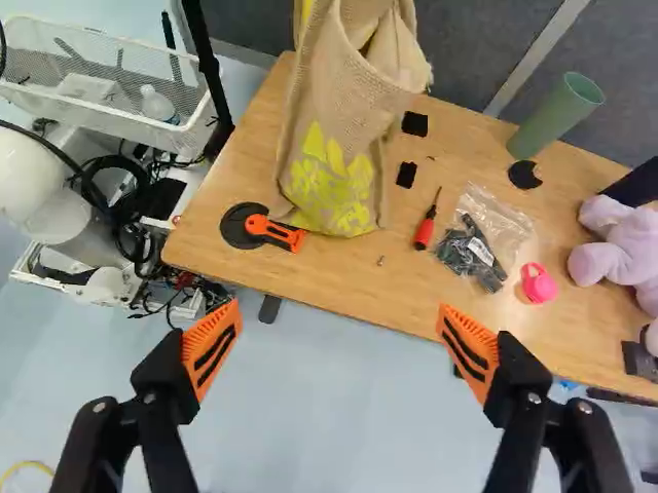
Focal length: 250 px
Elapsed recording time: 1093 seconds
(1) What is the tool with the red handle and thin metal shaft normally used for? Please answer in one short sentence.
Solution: It is normally used for turning screws.
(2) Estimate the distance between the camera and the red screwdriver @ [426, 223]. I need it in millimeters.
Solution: 462 mm.
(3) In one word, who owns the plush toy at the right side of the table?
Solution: Unknown
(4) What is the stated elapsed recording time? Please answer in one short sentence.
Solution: The stated elapsed recording time is 1093 seconds.
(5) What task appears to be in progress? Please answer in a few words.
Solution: Possibly handling items on a table
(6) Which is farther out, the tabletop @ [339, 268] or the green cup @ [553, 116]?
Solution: The green cup.
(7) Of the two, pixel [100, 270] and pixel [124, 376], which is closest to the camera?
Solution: Pixel [100, 270].
